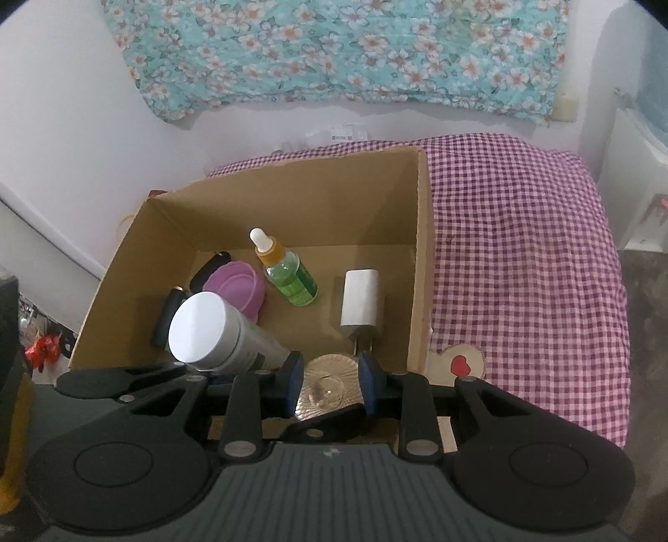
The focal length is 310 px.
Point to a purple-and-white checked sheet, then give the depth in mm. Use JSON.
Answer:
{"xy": [522, 234], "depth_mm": 246}

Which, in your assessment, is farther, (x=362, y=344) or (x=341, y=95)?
(x=341, y=95)

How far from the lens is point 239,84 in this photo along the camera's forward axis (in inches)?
28.50

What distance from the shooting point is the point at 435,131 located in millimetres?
757

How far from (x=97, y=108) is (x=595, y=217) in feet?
3.631

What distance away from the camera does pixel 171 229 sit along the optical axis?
32.6cm

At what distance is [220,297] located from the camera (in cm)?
18.5

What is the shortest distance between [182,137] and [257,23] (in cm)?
51.5

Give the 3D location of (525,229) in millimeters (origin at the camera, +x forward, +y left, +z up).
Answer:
(247, -180, 54)

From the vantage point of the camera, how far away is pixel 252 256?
337mm

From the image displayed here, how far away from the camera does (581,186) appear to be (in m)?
0.246

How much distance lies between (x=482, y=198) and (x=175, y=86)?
0.958 metres

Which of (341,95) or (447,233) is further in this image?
(341,95)

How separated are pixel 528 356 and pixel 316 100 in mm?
822

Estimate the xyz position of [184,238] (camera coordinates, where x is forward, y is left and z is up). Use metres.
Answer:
(0.347, 0.178, 0.059)

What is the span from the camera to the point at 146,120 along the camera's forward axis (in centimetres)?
76.4

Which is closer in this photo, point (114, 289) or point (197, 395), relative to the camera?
point (197, 395)

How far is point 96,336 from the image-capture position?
0.774 feet

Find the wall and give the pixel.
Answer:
[63,104]
